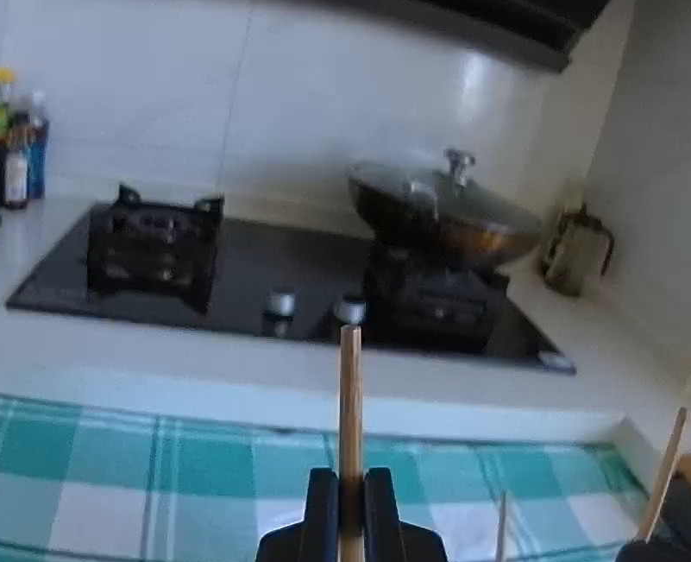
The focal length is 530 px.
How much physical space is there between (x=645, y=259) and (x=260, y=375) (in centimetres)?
76.5

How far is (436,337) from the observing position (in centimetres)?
69.0

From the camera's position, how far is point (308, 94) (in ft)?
3.13

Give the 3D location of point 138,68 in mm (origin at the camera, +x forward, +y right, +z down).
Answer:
(873, -373, -398)

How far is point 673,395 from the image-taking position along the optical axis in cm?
70.8

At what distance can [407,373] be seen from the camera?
593 mm

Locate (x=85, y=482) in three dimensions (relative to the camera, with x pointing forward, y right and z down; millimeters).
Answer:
(397, -226, 167)

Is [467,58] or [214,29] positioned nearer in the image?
[214,29]

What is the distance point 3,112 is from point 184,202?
393mm

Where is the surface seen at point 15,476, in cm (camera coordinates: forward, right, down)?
(37.6, -29.0, 16.1)

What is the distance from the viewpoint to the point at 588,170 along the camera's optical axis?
1099mm

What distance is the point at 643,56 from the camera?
0.93 metres

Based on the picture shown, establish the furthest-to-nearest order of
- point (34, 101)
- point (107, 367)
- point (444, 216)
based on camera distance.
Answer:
point (34, 101)
point (444, 216)
point (107, 367)

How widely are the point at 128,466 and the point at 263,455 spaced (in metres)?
0.13

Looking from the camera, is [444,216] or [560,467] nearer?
[560,467]

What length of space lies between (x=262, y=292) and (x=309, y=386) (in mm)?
206

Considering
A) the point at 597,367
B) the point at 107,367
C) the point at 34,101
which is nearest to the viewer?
the point at 107,367

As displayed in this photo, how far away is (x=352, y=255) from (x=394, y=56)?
0.40 m

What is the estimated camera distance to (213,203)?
0.81m

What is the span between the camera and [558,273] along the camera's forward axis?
1.06m

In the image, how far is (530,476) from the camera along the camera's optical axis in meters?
0.54

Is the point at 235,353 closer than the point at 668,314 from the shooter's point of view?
Yes

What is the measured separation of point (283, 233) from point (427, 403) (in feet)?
1.57
